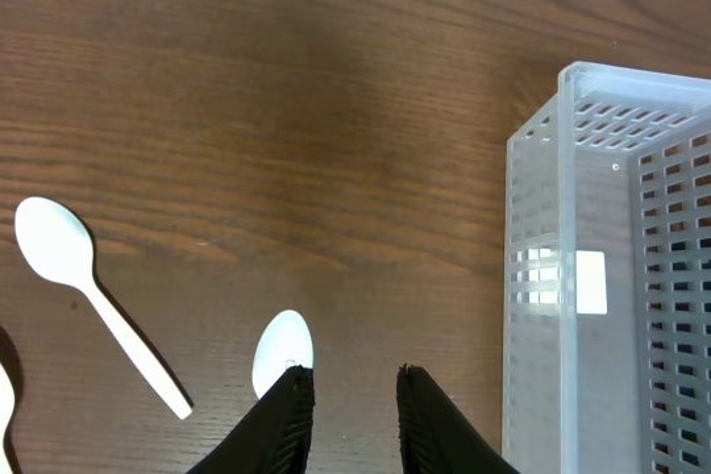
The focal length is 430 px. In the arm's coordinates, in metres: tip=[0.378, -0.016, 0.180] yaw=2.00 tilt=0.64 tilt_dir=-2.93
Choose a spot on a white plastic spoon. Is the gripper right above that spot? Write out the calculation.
White plastic spoon: pixel (53, 237)
Going straight down, the gripper lands at: (304, 337)
Gap right in the image ≈ -0.157 m
Gap up in the image ≈ 0.060 m
Image right, in the arm's axes = (cos(yaw), sin(yaw)) = (cos(2.00), sin(2.00)) = (-0.416, 0.909)
Image up, in the arm's axes = (-sin(yaw), cos(yaw)) = (-0.909, -0.416)
Move = gap right × image right + gap up × image up = -0.157 × (-0.416, 0.909) + 0.060 × (-0.909, -0.416) = (0.011, -0.168) m
Target = tip + move = (0.378, -0.016) + (0.011, -0.168) = (0.389, -0.184) m
Length of the move = √(0.011² + (-0.168)²) = 0.168 m
Lined up (within 0.02 m)? 0.168 ≥ 0.02, so no
